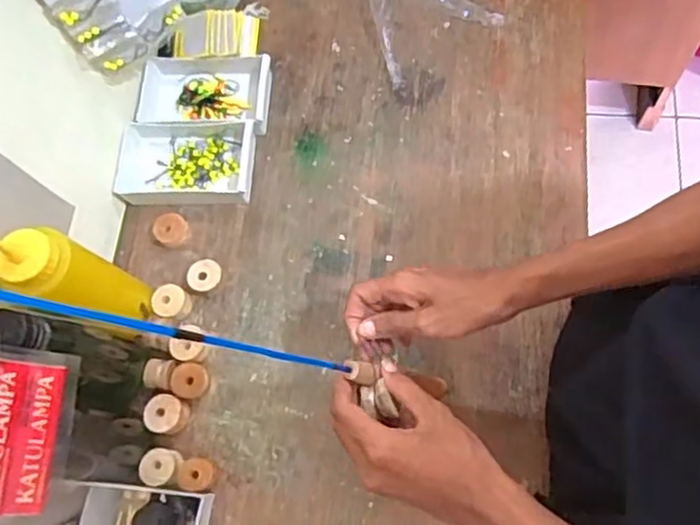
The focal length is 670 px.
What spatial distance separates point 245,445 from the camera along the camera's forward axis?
2.179ft

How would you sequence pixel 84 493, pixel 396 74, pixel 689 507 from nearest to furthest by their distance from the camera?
pixel 689 507 < pixel 84 493 < pixel 396 74

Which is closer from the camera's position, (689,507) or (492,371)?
(689,507)

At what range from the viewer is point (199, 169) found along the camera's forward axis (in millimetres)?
755

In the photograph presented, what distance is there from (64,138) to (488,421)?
48.8 cm

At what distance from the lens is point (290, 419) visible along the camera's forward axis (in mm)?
664

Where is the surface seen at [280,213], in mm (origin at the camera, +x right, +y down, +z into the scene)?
(-70, -53, 728)

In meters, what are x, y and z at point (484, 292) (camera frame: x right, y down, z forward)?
(0.104, 0.023, 0.501)

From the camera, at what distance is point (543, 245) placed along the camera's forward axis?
0.669 metres

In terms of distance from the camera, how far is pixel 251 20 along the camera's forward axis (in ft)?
2.568

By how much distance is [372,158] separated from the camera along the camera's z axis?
731 mm

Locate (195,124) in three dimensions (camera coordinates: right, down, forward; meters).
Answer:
(-0.164, -0.152, 0.751)

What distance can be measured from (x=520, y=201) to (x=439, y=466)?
323mm

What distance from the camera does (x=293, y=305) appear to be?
0.698 m

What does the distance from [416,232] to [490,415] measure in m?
0.199

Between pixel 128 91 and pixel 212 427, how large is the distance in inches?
14.11

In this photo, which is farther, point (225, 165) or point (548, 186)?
point (225, 165)

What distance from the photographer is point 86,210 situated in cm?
71.5

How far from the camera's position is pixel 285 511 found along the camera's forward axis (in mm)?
639

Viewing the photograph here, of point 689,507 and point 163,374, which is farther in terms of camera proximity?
point 163,374

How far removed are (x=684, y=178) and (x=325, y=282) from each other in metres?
1.047

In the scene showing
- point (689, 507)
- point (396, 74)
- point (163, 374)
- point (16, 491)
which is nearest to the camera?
point (689, 507)

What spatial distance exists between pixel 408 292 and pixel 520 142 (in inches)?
11.09
